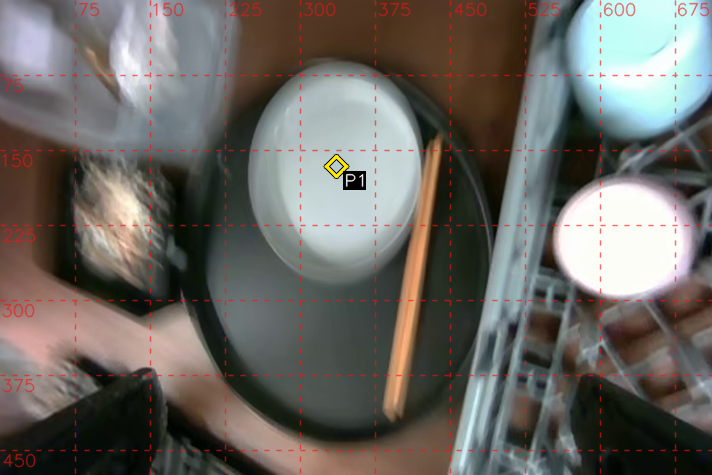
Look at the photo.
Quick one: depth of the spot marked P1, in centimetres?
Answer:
41.6
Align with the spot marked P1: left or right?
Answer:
left
